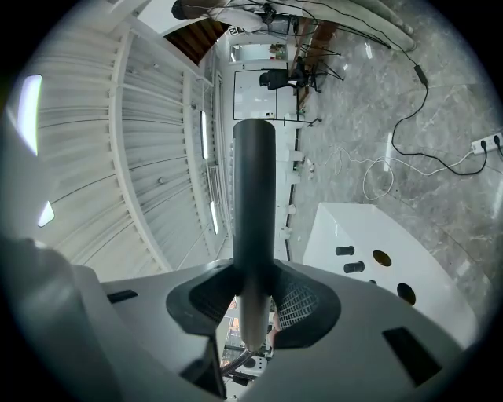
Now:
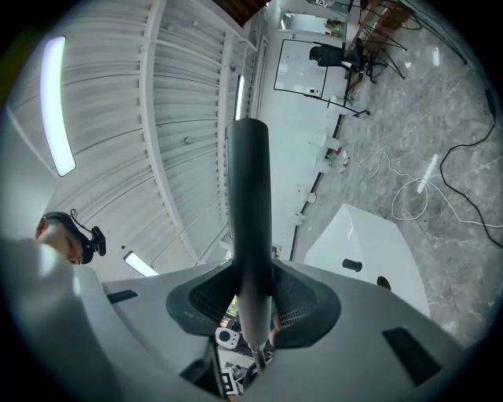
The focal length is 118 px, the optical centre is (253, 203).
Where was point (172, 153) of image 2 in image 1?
[148, 196]
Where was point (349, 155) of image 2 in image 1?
[313, 162]
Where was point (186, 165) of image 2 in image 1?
[164, 205]
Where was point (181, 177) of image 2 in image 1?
[161, 218]
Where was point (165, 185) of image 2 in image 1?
[146, 229]
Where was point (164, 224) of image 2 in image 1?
[153, 270]
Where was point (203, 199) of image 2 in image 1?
[187, 237]
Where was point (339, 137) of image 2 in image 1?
[301, 149]
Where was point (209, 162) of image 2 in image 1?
[185, 200]
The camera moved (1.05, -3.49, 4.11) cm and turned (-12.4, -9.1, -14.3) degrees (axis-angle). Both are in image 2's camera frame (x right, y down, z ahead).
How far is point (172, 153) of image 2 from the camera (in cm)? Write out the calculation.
Same point in image 1: (148, 196)
Lens distortion: too large to triangulate
Estimated depth ~ 166.2 cm
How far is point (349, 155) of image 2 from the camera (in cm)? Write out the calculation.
Same point in image 1: (313, 162)
Lens distortion: too large to triangulate
Estimated depth ~ 181.2 cm
